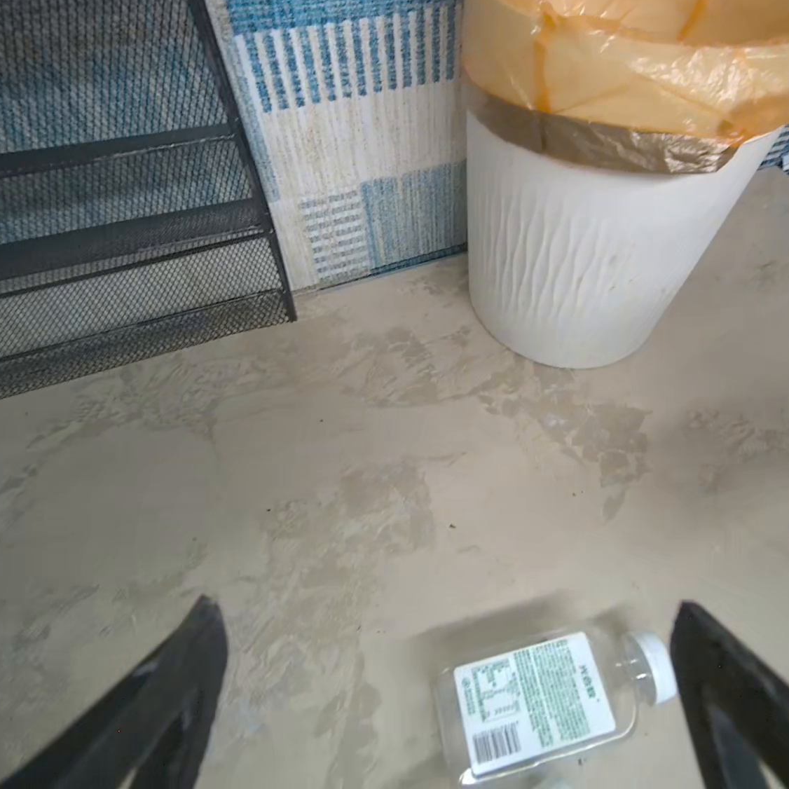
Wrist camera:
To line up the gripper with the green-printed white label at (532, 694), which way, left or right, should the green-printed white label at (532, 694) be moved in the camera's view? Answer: left
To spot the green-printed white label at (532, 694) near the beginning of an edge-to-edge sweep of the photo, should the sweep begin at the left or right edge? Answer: right
